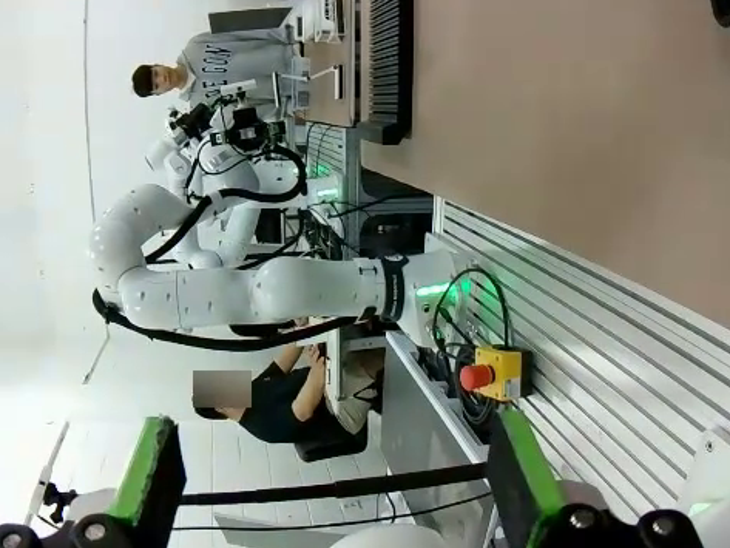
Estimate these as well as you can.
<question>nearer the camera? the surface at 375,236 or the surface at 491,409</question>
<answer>The surface at 491,409</answer>
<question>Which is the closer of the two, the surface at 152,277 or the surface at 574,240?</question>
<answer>The surface at 574,240</answer>
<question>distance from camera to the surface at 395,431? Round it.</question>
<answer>Approx. 132 cm</answer>
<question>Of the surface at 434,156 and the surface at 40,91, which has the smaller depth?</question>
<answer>The surface at 434,156</answer>
